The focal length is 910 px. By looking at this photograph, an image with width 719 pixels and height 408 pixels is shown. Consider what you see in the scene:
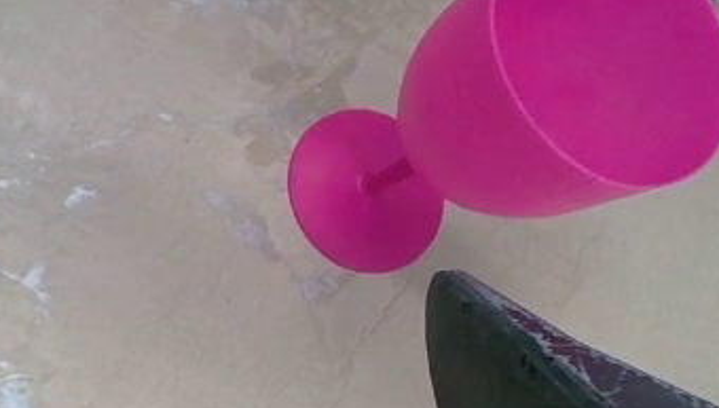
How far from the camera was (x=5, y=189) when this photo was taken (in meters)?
0.345

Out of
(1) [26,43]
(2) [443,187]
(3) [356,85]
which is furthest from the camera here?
(3) [356,85]

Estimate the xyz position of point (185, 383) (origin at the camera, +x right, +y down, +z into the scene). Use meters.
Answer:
(-0.070, 0.071, 0.359)

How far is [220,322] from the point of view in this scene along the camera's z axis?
37.1cm

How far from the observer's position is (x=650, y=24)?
11.62 inches

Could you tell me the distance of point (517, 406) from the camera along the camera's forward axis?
11.2 centimetres

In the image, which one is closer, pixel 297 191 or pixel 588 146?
pixel 588 146

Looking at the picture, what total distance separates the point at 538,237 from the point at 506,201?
0.169m

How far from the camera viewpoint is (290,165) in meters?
0.398

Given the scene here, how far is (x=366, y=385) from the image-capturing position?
1.280 feet

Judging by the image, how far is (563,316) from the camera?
0.439m

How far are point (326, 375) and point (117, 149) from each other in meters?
0.128

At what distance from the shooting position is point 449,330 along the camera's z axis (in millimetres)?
141

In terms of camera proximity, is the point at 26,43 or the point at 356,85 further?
the point at 356,85

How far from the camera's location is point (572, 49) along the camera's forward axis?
0.317m

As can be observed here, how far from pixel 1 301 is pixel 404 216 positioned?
0.582 ft

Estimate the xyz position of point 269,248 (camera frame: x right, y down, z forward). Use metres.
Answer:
(-0.039, 0.019, 0.387)

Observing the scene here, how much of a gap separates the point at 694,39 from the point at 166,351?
0.219 metres

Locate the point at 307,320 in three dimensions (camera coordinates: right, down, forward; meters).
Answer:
(-0.023, 0.048, 0.386)

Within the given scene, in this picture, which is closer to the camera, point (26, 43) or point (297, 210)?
point (26, 43)

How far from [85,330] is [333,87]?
15.6 centimetres

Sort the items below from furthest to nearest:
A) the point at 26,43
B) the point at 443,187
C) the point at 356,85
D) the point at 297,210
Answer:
the point at 356,85, the point at 297,210, the point at 26,43, the point at 443,187

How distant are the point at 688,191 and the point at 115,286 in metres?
0.294
